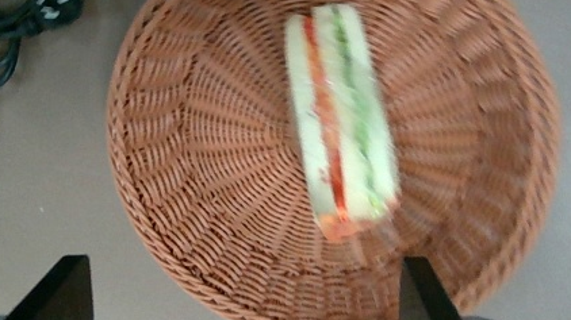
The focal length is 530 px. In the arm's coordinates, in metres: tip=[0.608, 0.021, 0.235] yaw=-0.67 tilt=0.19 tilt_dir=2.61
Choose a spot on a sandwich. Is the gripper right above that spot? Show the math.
Sandwich: at (340, 120)
Spot straight below the gripper: (308, 149)
Gap right in the picture ≈ 0.016 m
Gap up in the picture ≈ 0.012 m
Picture right, in the arm's axes = (cos(yaw), sin(yaw)) = (cos(-0.67), sin(-0.67)) = (0.784, -0.621)
Picture up, in the arm's axes = (-sin(yaw), cos(yaw)) = (0.621, 0.784)
Move = gap right * picture right + gap up * picture up = 0.016 * (0.784, -0.621) + 0.012 * (0.621, 0.784) = (0.020, -0.001) m
Goal = tip + move = (0.608, 0.021) + (0.020, -0.001) = (0.628, 0.020) m
Length of the move = sqrt(0.020^2 + (-0.001)^2) = 0.02002 m
Lined up (within 0.02 m)? 0.02002 >= 0.02, so no
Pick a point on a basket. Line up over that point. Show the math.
Basket: at (192, 116)
Spot straight below the gripper: (308, 149)
Gap right in the picture ≈ -0.103 m
Gap up in the picture ≈ -0.009 m, ignoring height (the point only appears above the landing spot because of the viewpoint)
Picture right, in the arm's axes = (cos(yaw), sin(yaw)) = (cos(-0.67), sin(-0.67)) = (0.784, -0.621)
Picture up, in the arm's axes = (-sin(yaw), cos(yaw)) = (0.621, 0.784)
Move = gap right * picture right + gap up * picture up = -0.103 * (0.784, -0.621) + (-0.009) * (0.621, 0.784) = (-0.086, 0.057) m
Goal = tip + move = (0.608, 0.021) + (-0.086, 0.057) = (0.522, 0.078) m
Length of the move = sqrt((-0.086)^2 + 0.057^2) = 0.103 m
Lined up to begin with (within 0.02 m)? 0.103 >= 0.02, so no
